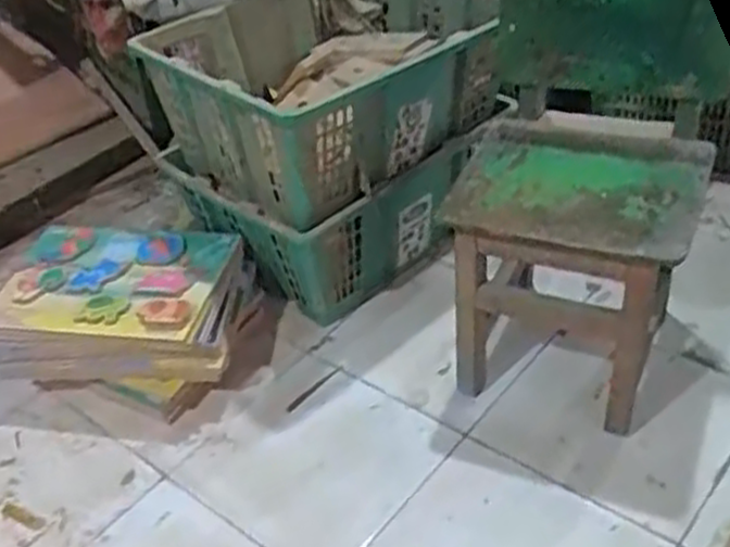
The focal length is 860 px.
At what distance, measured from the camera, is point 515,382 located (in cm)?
125.1

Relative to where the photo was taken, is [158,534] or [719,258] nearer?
[158,534]

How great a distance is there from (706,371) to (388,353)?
452 millimetres

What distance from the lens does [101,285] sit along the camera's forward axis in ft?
4.161

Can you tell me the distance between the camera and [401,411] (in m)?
1.220

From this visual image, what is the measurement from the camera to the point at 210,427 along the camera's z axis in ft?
4.038

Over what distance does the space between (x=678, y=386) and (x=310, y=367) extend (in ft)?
1.720

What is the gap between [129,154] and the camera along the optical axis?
1767 millimetres

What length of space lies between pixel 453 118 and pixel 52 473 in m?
0.807

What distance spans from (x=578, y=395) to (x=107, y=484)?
671mm

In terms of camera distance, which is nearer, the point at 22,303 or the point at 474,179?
the point at 474,179

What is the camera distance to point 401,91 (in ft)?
3.885

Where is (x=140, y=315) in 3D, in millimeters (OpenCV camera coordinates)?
(-316, 59, 1193)

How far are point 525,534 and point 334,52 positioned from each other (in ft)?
2.555

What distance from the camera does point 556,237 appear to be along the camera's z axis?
1035 millimetres

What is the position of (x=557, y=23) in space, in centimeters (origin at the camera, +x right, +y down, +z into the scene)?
(26.5, -34.4, 119.2)

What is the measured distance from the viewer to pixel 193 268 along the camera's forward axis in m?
1.275

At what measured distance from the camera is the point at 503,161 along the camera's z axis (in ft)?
3.779

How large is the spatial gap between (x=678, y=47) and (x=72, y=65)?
1.398m

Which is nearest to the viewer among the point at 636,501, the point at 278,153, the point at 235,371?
the point at 636,501

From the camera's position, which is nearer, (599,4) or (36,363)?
(599,4)

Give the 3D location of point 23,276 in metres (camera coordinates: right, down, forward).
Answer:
(-0.545, 0.004, 1.339)

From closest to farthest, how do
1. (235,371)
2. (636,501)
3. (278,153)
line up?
(636,501) → (278,153) → (235,371)
